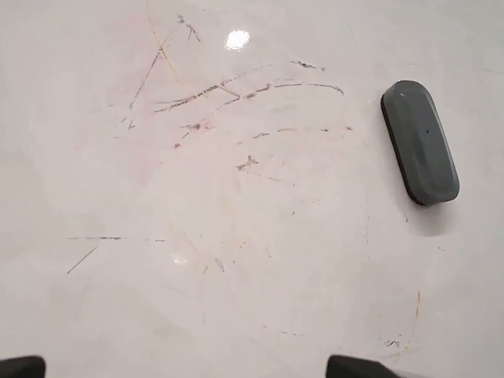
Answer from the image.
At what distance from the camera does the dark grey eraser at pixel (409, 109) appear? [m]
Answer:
Estimated at 0.415 metres.
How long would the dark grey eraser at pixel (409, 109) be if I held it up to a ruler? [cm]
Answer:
Around 12.5 centimetres long.
